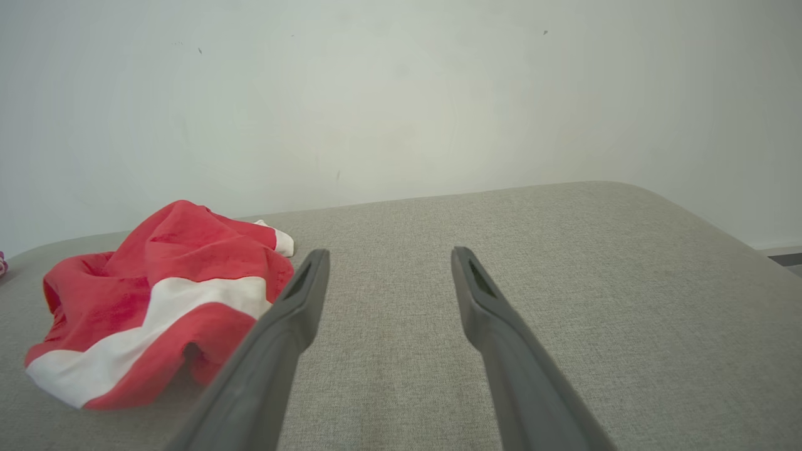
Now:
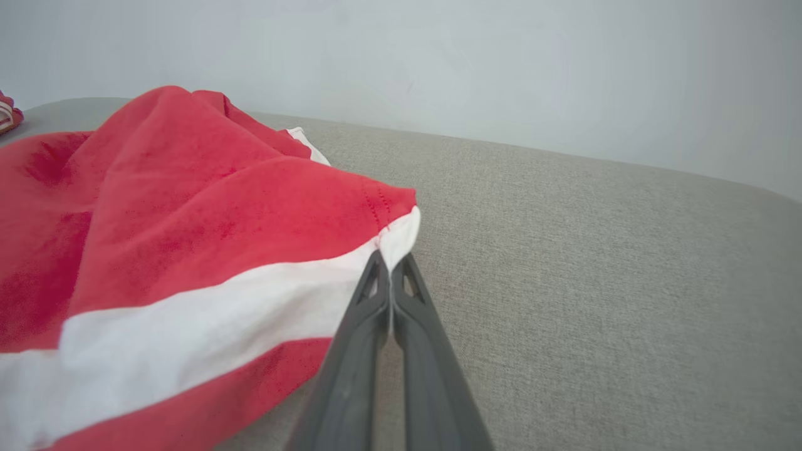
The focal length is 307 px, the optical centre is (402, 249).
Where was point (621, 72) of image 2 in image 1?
[482, 133]
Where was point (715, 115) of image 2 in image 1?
[554, 144]
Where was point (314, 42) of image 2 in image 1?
[257, 159]
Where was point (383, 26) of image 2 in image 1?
[308, 139]
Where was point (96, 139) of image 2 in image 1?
[121, 251]
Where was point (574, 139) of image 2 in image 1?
[469, 184]
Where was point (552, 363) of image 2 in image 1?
[453, 306]
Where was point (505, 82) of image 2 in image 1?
[407, 157]
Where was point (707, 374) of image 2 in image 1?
[546, 287]
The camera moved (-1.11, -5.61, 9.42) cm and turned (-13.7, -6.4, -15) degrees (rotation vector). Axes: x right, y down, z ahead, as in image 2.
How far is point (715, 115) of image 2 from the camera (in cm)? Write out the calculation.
Match in image 1: (554, 144)
Lens distortion: too large to triangulate
Depth by eye: about 38.1 cm
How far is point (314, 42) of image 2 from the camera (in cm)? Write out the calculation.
Match in image 1: (257, 159)
Lens distortion: small
With the camera's turn undone = (257, 159) rotated by (13.7, 6.4, 15) degrees = (322, 44)
Parallax in x = 322 - 314 = 8 px, too small to triangulate
Depth by eye: about 46.2 cm
